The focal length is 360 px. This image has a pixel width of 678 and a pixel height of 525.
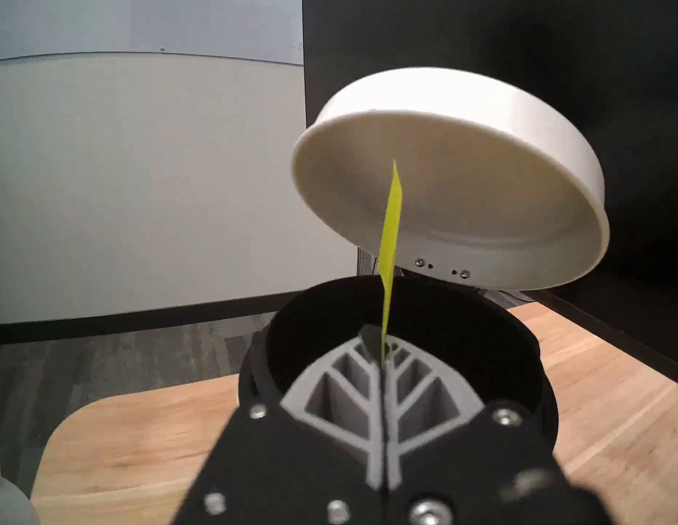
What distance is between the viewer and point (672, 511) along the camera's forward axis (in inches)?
11.35

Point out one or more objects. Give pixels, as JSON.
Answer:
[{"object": "trash can lid", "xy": [454, 176]}, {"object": "black inner bucket", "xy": [404, 328]}]

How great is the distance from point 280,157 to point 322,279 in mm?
731

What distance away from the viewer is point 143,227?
156.7cm

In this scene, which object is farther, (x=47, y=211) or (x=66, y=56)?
(x=47, y=211)

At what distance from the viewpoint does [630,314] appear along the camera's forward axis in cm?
21.1

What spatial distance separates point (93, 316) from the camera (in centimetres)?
164.8

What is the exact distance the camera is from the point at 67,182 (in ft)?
4.49

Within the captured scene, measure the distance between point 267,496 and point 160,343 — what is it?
1864 mm

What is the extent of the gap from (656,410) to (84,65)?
6.258 ft

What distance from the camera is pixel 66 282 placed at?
1536 mm

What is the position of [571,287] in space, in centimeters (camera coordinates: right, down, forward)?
(17.8, 2.1, 24.9)

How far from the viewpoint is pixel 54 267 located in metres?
1.49

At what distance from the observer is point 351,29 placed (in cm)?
44.1

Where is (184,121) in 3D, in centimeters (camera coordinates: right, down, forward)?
(-64.3, -57.6, 143.4)

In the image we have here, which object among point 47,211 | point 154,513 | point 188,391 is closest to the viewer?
point 154,513

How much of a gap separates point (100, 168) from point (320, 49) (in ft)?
4.20

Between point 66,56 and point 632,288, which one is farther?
point 66,56
